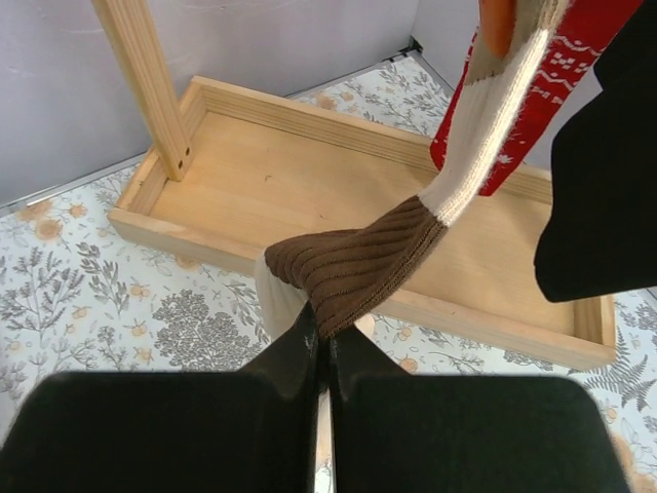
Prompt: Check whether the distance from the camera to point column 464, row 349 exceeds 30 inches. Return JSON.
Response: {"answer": false}

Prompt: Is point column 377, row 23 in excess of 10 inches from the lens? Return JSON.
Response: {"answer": true}

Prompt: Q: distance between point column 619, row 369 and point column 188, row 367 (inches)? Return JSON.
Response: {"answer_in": 19.6}

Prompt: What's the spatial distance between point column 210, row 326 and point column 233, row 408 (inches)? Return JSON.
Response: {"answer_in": 17.3}

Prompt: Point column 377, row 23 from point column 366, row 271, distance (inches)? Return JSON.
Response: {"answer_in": 26.0}

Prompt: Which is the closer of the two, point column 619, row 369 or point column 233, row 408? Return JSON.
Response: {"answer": "point column 233, row 408"}

